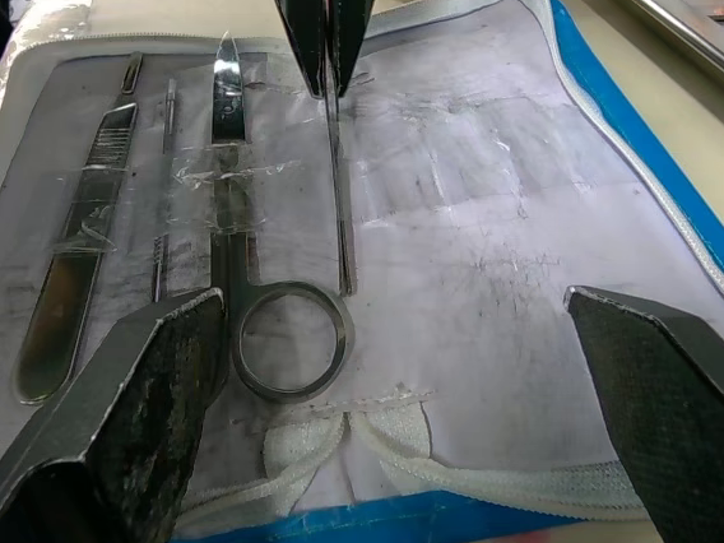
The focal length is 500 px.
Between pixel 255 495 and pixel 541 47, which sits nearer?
pixel 255 495

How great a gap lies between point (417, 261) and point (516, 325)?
0.084 ft

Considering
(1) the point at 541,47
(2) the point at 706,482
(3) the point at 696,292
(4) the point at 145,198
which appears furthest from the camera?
(1) the point at 541,47

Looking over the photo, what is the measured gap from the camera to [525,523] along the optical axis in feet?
0.268

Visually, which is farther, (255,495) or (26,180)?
(26,180)

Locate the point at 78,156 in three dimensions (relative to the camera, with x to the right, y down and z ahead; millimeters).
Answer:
(-79, -32, 136)

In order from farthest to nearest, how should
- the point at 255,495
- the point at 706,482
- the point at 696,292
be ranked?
the point at 696,292
the point at 255,495
the point at 706,482

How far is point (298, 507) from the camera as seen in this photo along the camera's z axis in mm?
83

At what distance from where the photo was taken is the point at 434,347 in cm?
10.2

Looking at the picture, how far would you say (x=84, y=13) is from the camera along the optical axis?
21.5cm

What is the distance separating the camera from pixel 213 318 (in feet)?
0.306

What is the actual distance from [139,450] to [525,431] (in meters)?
0.065

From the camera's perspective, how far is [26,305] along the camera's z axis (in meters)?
0.105

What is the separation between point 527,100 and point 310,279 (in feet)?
0.292

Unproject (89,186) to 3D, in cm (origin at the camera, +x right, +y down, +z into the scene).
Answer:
(-7.1, -2.2, 12.8)

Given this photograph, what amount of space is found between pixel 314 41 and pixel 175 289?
0.069 m

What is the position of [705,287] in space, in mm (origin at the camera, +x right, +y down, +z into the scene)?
(72, 3, 106)

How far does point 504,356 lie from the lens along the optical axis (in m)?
0.100

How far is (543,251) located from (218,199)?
79 mm

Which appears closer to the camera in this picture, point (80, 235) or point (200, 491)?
point (200, 491)

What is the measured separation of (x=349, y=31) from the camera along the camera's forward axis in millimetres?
125

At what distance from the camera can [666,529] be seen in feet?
0.233

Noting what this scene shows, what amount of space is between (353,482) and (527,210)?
0.246ft
